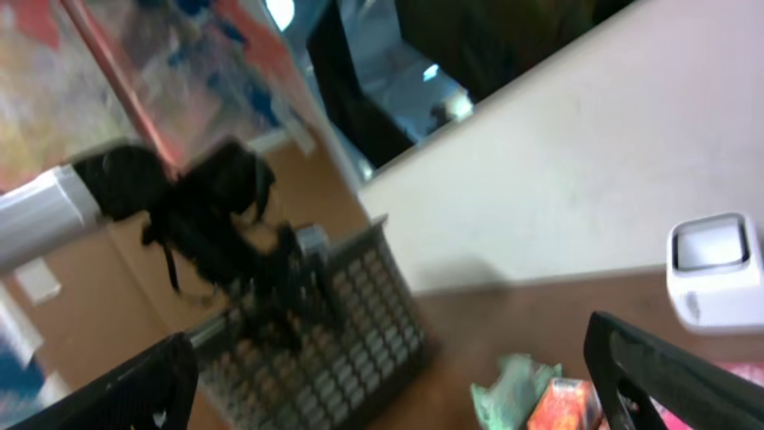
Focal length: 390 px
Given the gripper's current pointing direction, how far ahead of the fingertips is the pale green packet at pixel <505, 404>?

about 9.8 in

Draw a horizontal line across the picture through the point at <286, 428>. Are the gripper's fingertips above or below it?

above

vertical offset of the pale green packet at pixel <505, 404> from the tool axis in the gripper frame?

down 12.7 in

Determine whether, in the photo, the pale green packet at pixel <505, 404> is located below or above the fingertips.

below

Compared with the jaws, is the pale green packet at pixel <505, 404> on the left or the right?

right

